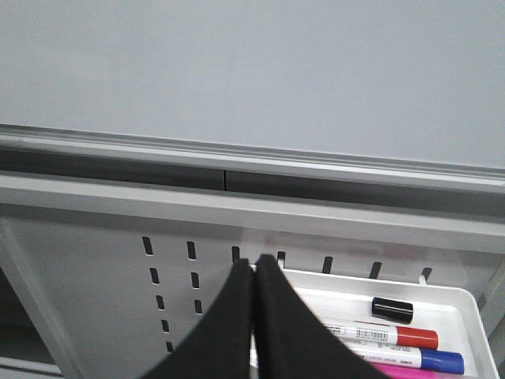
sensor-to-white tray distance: 34.6 cm.
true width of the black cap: 1.7 cm.
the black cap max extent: 3.5 cm.
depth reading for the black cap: 33.8 cm.
